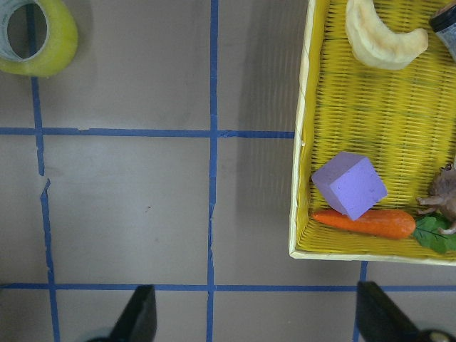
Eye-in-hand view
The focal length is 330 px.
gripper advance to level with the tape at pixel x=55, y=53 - 0.276 m
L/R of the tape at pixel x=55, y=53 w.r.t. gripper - Left
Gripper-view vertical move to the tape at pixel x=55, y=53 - Up
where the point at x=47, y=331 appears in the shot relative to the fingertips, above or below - Below
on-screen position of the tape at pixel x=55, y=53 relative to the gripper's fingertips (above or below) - Above
